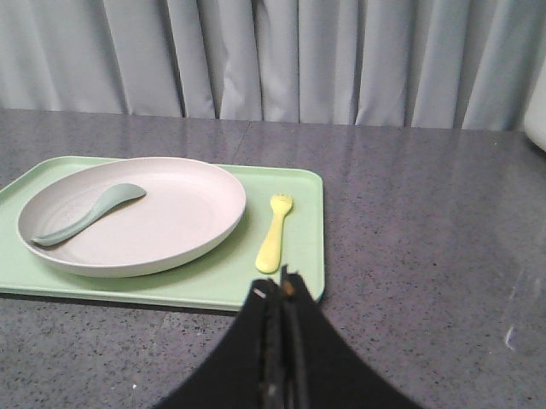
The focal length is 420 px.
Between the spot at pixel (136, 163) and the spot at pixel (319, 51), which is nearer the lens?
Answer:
the spot at pixel (136, 163)
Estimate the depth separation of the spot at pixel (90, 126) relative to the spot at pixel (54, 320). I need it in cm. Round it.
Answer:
about 41 centimetres
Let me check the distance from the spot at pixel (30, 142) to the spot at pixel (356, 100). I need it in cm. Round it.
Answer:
about 55 centimetres
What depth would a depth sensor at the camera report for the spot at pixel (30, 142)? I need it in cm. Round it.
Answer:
about 67 centimetres
